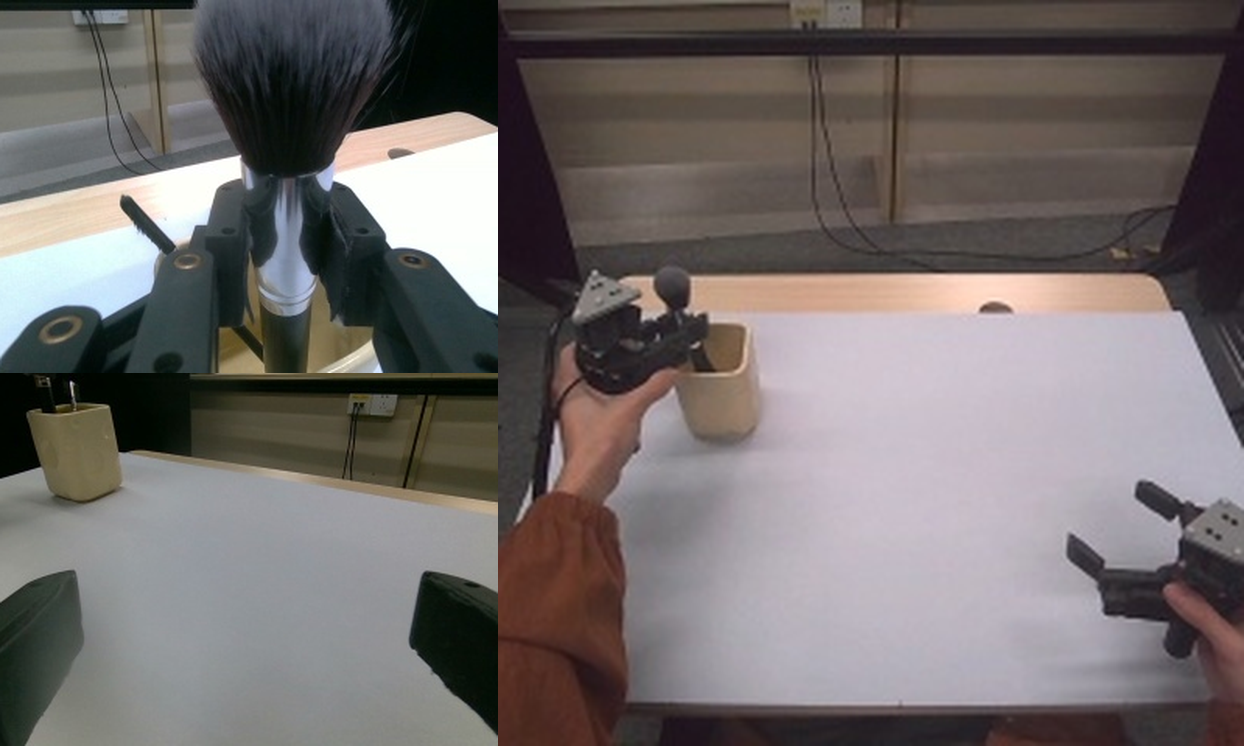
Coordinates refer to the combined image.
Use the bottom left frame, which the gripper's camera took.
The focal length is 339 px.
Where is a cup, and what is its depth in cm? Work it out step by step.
Location: (75, 450)
Edges: (39, 460), (115, 442)
Apparent size = √((115 − 39)² + (460 − 442)²) = 78 px
Real size ≈ 9.8 cm
Depth = focal length × real size / apparent size = 339 × 9.8 / 78 = 42.6 cm
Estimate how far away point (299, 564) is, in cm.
28.7
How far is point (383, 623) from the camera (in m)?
0.222
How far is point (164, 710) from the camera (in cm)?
17.6
